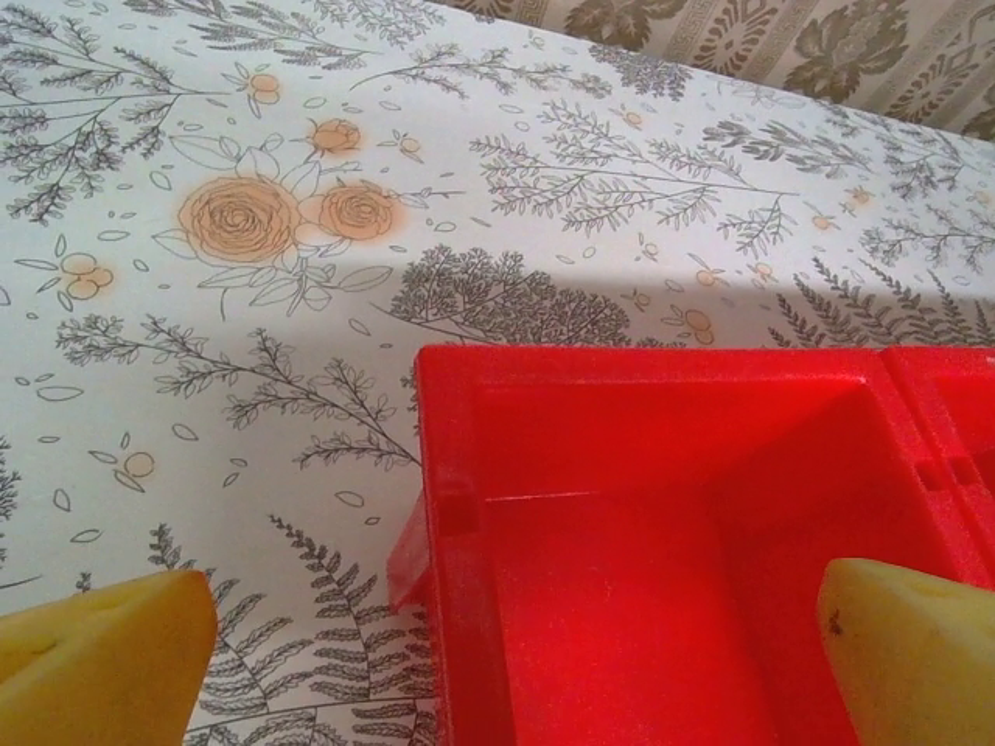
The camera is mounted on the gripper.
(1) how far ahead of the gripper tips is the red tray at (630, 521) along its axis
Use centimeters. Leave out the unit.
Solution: 8.4
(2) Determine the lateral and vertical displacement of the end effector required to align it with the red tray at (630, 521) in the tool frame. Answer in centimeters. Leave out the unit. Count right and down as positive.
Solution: (+3.9, +5.5)
